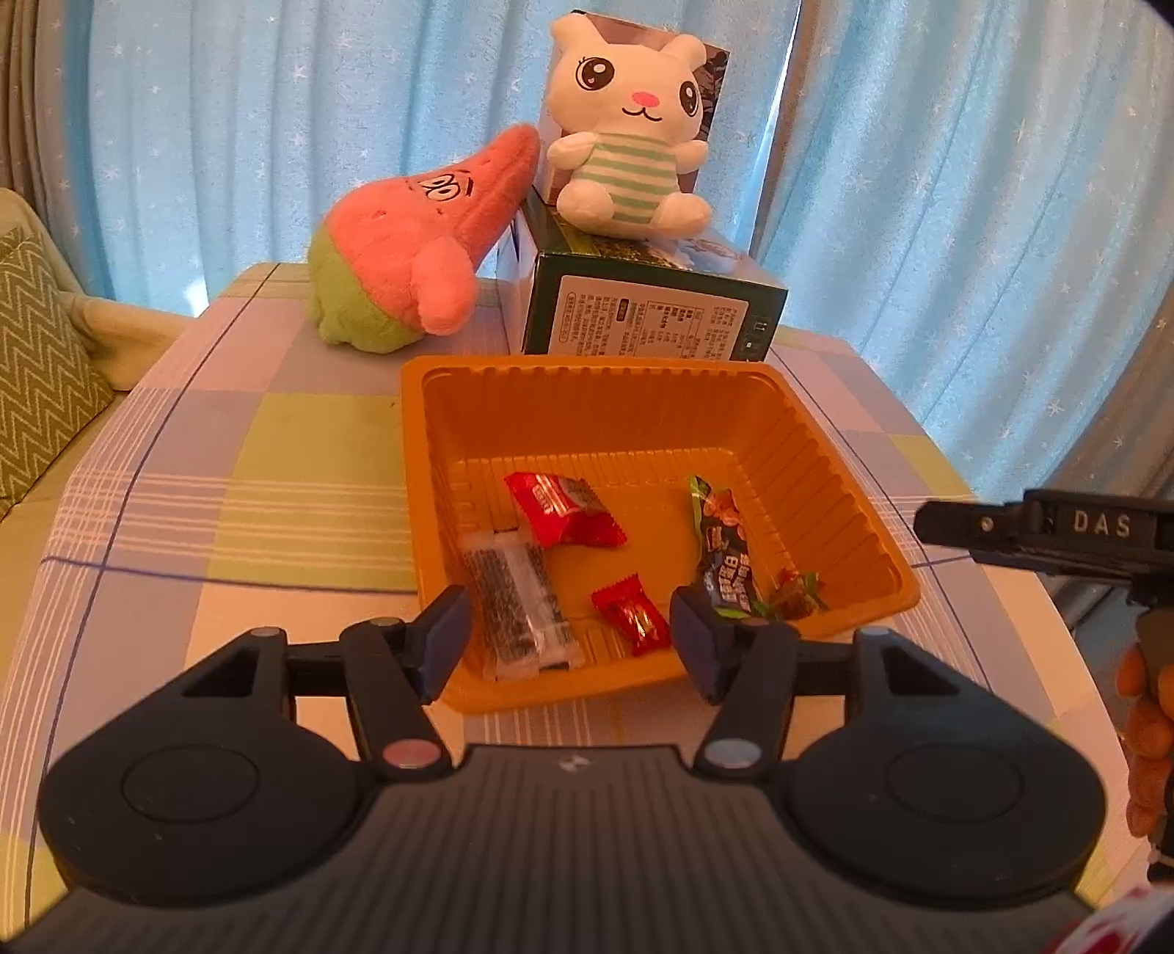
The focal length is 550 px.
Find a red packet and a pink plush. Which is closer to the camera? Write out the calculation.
Red packet: pixel (625, 604), depth ≈ 27.8 cm
Pink plush: pixel (397, 253), depth ≈ 38.0 cm
Comparison: 27.8 < 38.0
Closer: red packet
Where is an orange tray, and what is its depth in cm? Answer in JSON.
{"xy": [633, 428], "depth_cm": 37.7}
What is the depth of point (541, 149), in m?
0.415
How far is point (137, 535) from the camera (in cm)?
25.1
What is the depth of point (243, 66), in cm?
53.7
